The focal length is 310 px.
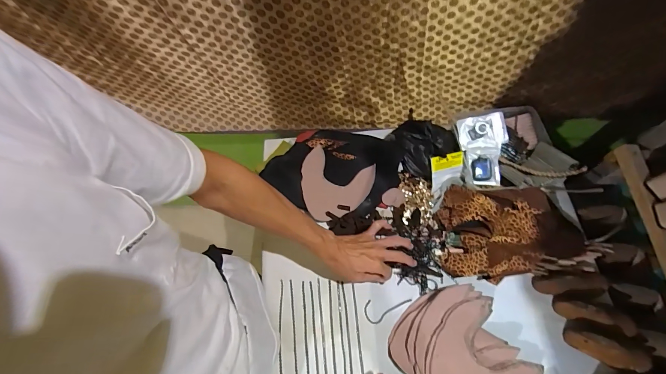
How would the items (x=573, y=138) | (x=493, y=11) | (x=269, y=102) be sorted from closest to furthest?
(x=493, y=11)
(x=269, y=102)
(x=573, y=138)

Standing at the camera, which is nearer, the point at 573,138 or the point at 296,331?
the point at 296,331

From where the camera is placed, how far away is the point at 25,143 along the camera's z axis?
7.59 inches

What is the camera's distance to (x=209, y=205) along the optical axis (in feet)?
1.366

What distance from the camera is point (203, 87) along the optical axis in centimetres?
77.8

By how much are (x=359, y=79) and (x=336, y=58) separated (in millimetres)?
86

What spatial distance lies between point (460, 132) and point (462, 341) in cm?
43.5

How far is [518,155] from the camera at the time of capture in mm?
694

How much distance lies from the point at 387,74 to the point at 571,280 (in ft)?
1.860

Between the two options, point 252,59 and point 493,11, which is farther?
point 252,59

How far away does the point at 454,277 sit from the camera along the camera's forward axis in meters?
0.636

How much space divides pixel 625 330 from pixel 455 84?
597 mm

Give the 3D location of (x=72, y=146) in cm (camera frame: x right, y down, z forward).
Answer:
(-19.2, -3.0, 22.9)

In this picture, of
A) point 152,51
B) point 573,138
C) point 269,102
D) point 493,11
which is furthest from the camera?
point 573,138

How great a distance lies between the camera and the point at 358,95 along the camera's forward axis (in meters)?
0.803

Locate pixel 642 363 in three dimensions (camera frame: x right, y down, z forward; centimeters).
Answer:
(55.0, 31.4, 55.1)

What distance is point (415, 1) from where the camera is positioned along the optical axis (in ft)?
1.858

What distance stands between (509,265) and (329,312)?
358mm

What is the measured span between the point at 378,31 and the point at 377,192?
1.109ft

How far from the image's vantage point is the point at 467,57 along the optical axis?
0.682 m

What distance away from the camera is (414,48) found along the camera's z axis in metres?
0.664

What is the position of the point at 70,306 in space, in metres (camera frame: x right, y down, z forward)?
(-0.154, 0.070, 0.182)

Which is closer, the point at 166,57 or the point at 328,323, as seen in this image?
the point at 328,323
